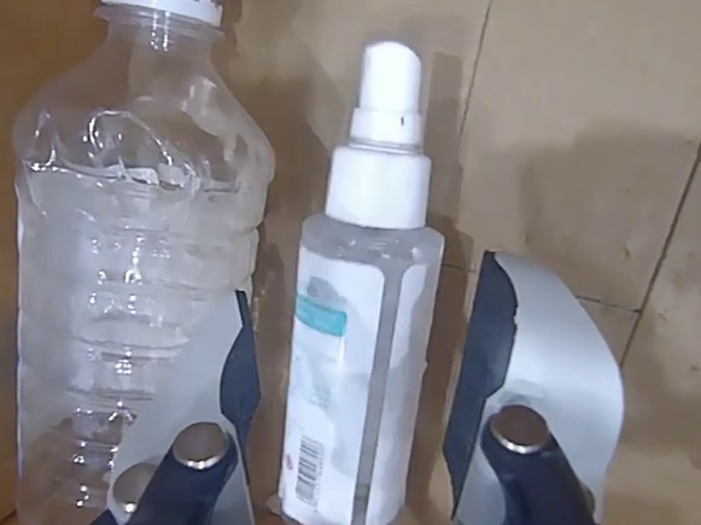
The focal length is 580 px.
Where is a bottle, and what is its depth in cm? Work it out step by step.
Position in the image: (141, 169)
Opposite edges: (18, 234), (256, 232)
Size in pixels = √((256 - 18)² + (234 - 232)²) = 238 px
Real size ≈ 6.0 cm
Distance = focal length · real size / size in pixels = 580 · 6.0 / 238 = 14.6 cm
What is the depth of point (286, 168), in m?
0.18
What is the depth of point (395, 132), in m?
0.11
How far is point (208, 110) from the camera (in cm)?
14.7
